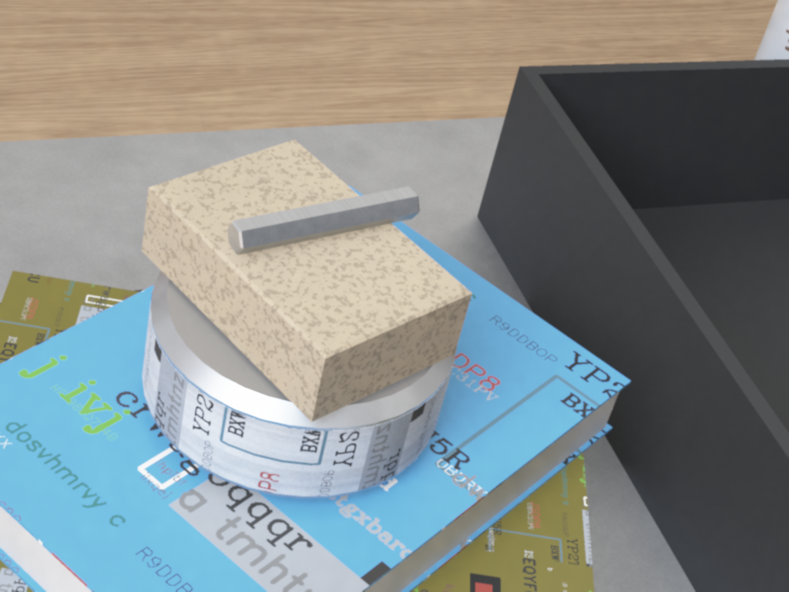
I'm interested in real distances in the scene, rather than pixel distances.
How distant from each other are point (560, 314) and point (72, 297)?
7.52 inches

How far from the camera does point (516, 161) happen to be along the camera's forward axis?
23.69 inches

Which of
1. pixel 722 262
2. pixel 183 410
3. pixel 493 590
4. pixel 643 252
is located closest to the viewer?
pixel 183 410

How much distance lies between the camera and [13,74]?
6.870ft

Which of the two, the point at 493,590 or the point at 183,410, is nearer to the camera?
the point at 183,410

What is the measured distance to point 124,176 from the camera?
61.6 centimetres

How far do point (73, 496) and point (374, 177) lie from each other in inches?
11.18

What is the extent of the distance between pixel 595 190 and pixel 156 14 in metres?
1.832

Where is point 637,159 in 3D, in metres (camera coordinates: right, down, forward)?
(0.103, -0.058, 0.641)

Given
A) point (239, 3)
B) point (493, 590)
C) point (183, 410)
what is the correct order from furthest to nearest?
point (239, 3) > point (493, 590) > point (183, 410)

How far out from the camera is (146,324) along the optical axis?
448 mm

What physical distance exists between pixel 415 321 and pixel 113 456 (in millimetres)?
91

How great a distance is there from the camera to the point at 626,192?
65.2 cm

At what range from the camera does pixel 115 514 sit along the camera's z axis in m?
0.392

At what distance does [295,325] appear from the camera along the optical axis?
0.372 metres

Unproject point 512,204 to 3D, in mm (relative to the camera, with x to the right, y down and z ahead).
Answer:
(47, -37, 608)

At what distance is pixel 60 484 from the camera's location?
1.299 ft

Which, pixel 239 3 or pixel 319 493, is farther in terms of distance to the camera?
pixel 239 3

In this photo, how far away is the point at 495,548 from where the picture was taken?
1.432 feet

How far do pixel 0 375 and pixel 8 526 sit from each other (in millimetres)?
47

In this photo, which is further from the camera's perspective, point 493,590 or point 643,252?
point 643,252

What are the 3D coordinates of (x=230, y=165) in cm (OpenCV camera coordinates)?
(-4.5, -3.6, 41.6)

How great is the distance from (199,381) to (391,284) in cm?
5.5
